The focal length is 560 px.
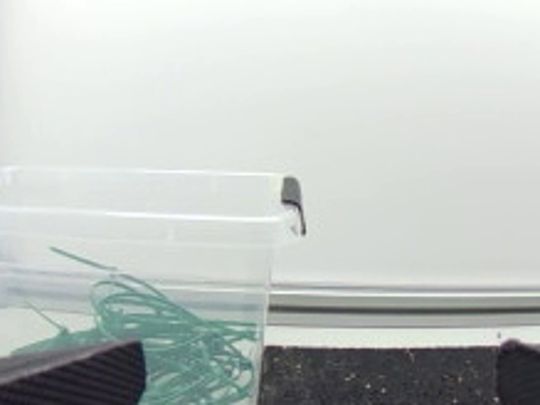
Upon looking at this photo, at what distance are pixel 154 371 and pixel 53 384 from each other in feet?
0.972

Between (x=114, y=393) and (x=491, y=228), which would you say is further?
(x=491, y=228)

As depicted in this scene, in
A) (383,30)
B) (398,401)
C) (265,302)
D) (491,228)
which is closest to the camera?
(265,302)

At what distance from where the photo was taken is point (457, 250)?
0.629 metres

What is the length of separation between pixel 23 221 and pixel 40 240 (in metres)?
0.016

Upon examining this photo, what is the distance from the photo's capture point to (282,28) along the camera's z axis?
0.586 m

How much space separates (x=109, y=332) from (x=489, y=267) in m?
0.467

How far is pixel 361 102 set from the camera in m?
0.600

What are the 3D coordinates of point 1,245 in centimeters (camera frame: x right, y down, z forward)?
(-17.5, 2.7, 33.4)

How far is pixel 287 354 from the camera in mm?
501

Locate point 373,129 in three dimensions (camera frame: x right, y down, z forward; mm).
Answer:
(113, -80, 605)

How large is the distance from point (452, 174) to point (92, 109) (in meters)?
0.416

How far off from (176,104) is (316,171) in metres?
0.172

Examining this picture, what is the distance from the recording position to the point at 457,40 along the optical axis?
581mm

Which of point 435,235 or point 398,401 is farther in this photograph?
point 435,235

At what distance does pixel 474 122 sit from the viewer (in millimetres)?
599

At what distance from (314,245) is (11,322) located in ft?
1.201

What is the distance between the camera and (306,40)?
58.8 centimetres

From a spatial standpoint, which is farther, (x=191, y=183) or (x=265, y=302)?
(x=191, y=183)

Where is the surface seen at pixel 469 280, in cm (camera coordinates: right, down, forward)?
(23.8, 9.3, 63.5)

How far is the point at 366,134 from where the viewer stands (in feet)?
1.988

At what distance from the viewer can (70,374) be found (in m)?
0.070

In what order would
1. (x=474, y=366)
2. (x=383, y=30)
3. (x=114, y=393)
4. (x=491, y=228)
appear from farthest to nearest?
1. (x=491, y=228)
2. (x=383, y=30)
3. (x=474, y=366)
4. (x=114, y=393)
